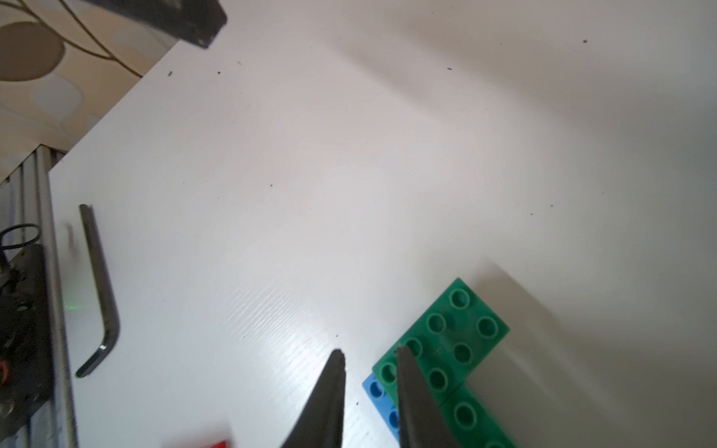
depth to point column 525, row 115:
18.0 cm.
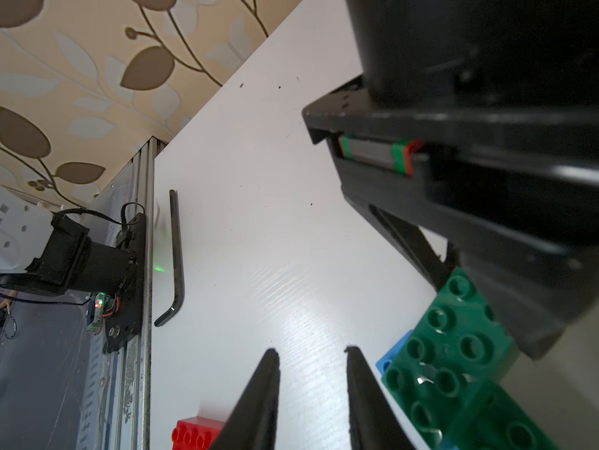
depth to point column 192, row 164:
41.7 cm.
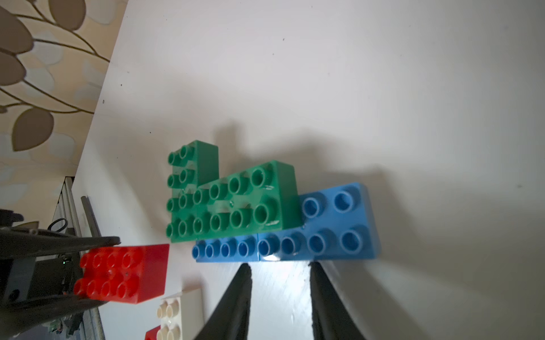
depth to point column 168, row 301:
15.9 cm.
